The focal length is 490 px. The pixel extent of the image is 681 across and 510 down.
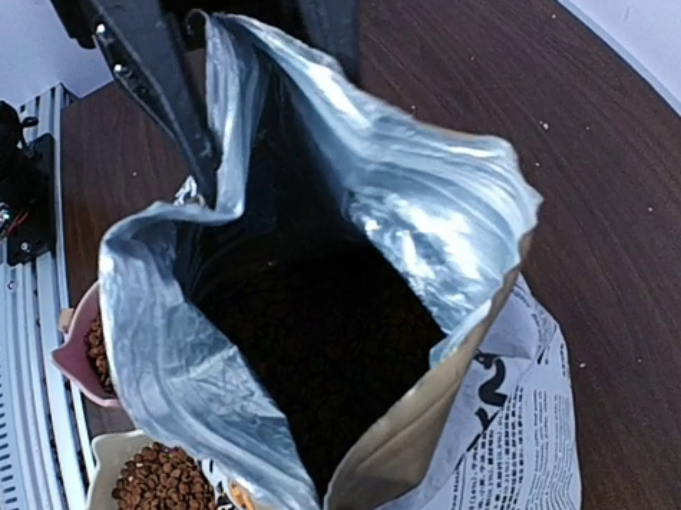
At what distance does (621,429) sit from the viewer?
0.323 metres

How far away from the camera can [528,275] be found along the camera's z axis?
39.4 cm

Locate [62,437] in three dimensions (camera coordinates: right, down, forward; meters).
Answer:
(-0.256, 0.167, 0.376)

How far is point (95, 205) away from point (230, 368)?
491 millimetres

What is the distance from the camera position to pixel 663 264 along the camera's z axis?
38.0cm

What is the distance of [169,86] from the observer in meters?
0.106

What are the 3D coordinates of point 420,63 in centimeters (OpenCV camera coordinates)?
(9.4, -22.2, 53.2)

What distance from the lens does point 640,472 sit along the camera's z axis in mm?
304

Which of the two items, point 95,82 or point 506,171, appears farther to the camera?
point 95,82

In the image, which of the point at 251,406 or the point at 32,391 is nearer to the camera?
the point at 251,406

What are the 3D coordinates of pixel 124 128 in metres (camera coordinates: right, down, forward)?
(-0.269, -0.161, 0.555)

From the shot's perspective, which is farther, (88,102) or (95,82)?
(95,82)

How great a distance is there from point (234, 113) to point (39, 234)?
1.611ft

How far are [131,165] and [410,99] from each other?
0.323 metres

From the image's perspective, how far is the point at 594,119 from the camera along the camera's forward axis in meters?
0.466

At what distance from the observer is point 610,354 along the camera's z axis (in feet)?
1.154

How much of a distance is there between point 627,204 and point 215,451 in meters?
0.455

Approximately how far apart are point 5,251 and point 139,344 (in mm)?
544

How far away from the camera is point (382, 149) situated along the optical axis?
10.7 centimetres

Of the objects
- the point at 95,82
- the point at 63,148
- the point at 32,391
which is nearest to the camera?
the point at 32,391

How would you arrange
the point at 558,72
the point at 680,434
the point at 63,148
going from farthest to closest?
the point at 63,148 > the point at 558,72 > the point at 680,434

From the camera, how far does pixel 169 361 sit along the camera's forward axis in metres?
0.086

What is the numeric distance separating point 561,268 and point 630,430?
0.491 feet
